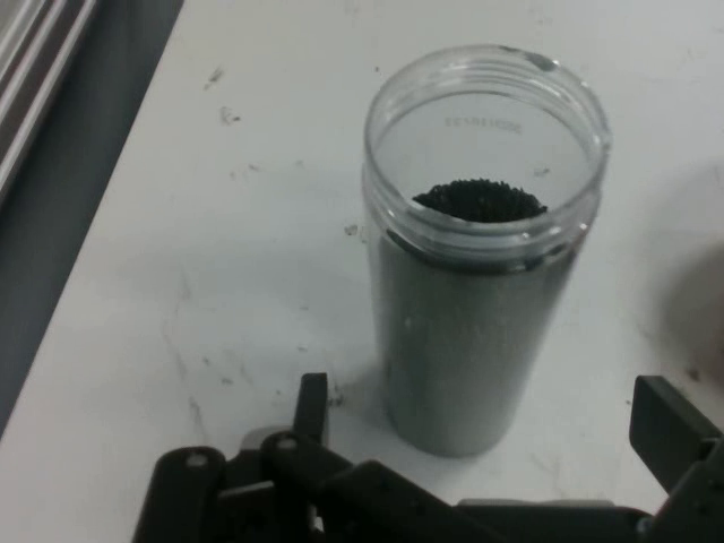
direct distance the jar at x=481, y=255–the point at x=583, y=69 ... 29 centimeters
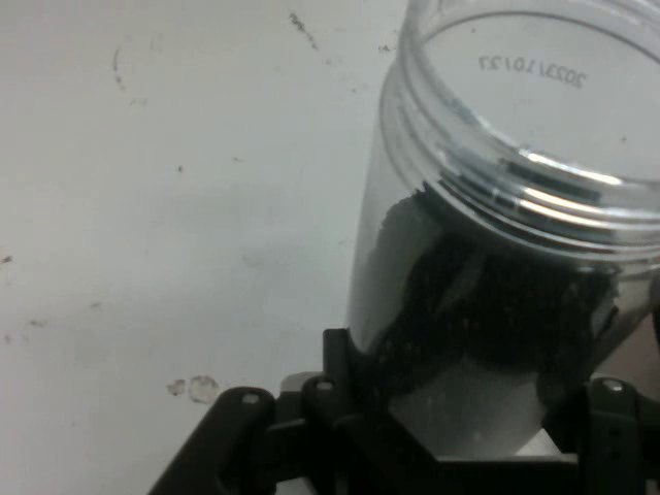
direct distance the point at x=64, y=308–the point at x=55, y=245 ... 4 centimeters
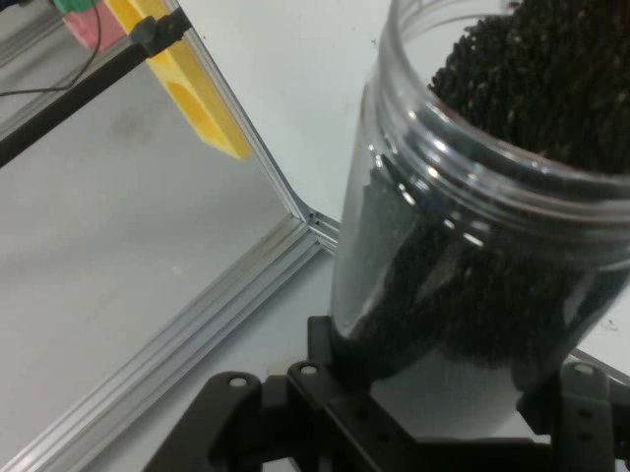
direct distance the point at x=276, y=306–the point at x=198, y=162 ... 49 centimeters
